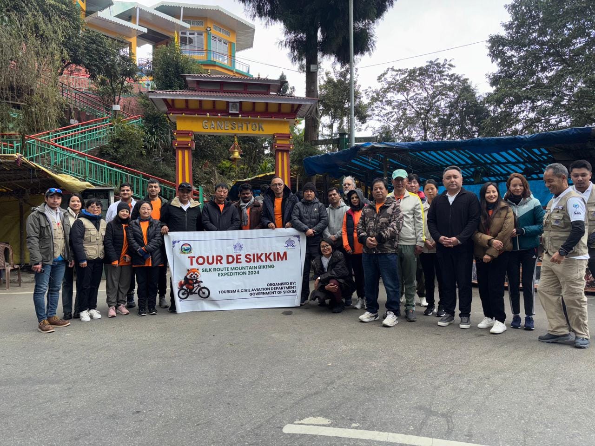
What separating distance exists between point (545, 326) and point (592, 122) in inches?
654

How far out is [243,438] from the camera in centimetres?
277

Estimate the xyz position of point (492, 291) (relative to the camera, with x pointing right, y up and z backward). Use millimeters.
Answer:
(2268, -792, -5133)

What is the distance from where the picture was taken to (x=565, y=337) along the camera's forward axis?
4617mm

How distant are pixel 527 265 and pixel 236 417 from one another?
12.8 feet

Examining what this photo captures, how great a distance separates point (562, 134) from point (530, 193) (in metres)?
2.65

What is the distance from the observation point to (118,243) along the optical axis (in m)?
6.06

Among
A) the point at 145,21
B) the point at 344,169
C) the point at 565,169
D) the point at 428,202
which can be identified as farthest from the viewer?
the point at 145,21

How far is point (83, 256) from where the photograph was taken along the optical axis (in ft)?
18.7

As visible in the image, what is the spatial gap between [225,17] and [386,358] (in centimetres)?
3677

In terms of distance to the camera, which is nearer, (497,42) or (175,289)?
(175,289)

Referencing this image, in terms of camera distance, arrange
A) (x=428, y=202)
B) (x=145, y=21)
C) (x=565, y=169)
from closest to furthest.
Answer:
1. (x=565, y=169)
2. (x=428, y=202)
3. (x=145, y=21)

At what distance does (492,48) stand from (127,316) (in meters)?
23.2

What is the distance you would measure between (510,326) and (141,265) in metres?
4.82

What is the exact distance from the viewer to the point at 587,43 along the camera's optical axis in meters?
19.5

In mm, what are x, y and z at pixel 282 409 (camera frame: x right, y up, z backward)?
(-108, -1341, -3164)

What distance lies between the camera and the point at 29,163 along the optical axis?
903 cm

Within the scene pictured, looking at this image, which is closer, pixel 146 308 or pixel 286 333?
pixel 286 333

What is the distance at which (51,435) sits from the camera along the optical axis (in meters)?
2.84

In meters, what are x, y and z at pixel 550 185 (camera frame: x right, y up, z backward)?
(2.67, 0.40, -4.67)

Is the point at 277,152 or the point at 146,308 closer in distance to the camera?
the point at 146,308

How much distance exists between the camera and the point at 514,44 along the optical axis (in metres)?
22.0

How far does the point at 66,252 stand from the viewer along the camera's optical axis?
5613 millimetres
